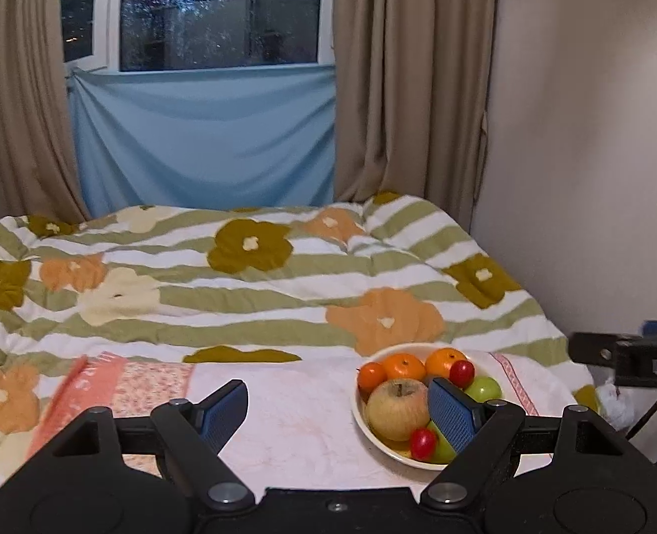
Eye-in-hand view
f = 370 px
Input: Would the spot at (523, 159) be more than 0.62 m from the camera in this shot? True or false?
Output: true
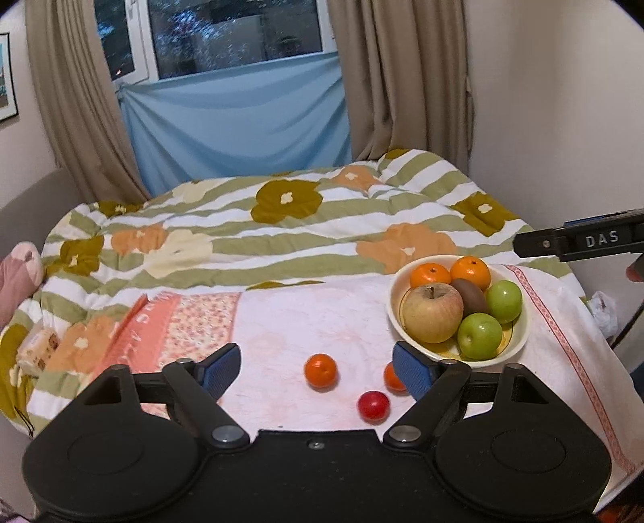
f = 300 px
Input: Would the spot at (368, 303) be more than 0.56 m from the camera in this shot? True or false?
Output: false
